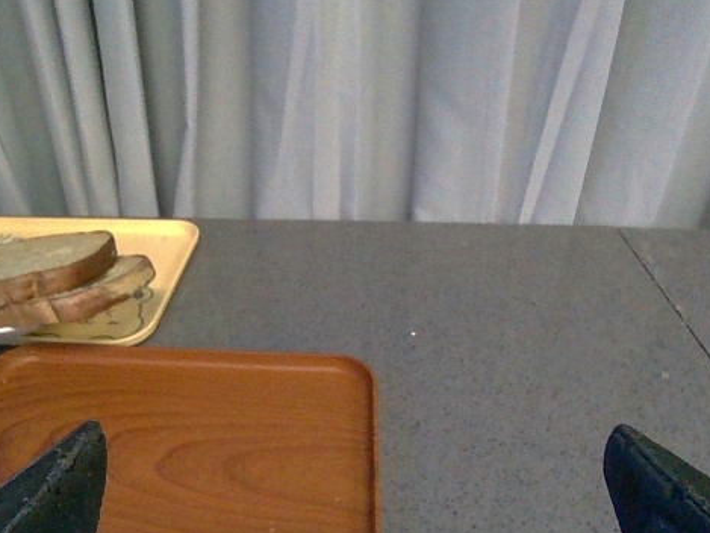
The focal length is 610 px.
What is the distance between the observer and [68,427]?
414 mm

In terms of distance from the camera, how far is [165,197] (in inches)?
28.59

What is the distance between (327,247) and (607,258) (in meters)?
0.298

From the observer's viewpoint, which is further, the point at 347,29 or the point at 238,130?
the point at 238,130

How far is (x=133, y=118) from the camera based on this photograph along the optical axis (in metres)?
0.655

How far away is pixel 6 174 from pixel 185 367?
0.404 meters

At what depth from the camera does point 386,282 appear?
60.6 centimetres

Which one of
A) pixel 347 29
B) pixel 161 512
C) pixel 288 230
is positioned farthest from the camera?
pixel 288 230

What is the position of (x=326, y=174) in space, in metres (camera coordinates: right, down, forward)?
(-0.033, -0.103, 0.688)

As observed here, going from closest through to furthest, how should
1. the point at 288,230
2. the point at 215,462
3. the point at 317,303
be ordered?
the point at 215,462, the point at 317,303, the point at 288,230

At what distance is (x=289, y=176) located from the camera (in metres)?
0.686

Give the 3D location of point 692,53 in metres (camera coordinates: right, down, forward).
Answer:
(0.317, -0.200, 0.606)

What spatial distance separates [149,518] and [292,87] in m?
0.438

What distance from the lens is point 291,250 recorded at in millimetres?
658

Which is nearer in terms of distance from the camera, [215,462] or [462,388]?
[215,462]

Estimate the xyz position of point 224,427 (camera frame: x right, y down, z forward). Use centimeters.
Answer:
(-9.3, 11.6, 42.1)

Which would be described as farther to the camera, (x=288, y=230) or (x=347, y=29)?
(x=288, y=230)

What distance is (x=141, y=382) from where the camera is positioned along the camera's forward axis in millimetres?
459

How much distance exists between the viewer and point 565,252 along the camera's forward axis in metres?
0.670

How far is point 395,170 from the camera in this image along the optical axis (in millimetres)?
708

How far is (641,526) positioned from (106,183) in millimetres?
711

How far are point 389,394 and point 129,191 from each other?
0.424 metres

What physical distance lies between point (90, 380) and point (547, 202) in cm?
51.4
